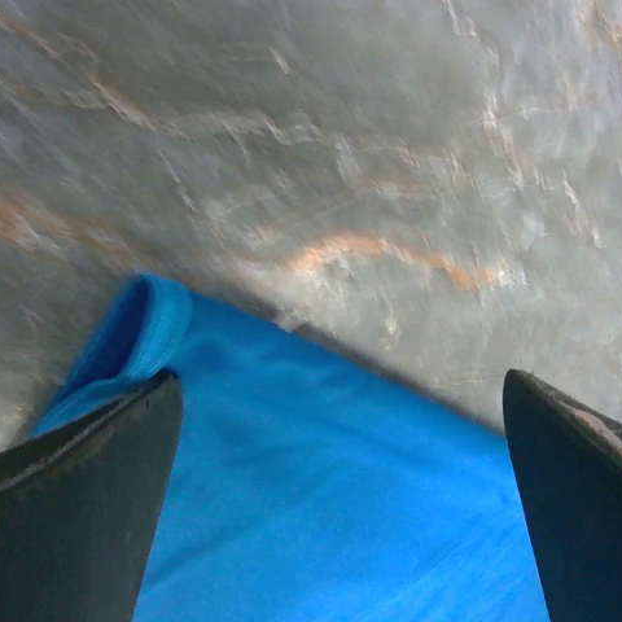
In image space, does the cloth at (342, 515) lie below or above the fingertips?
Below
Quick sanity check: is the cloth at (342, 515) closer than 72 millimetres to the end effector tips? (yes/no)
No
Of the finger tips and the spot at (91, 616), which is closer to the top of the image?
The finger tips
